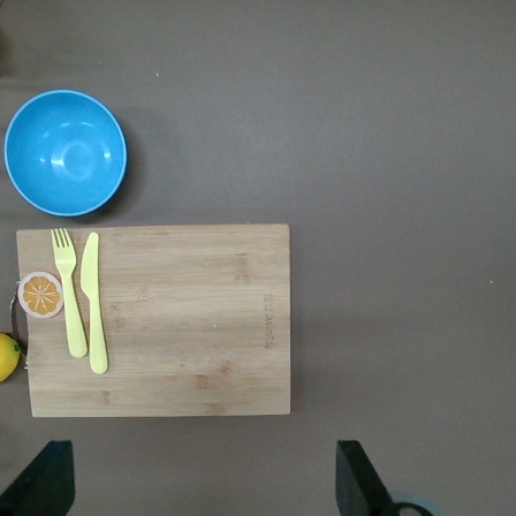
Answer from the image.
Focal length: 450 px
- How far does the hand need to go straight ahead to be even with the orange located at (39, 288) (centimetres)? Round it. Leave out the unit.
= 38
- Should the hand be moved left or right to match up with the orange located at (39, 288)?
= left
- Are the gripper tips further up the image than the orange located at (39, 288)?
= no
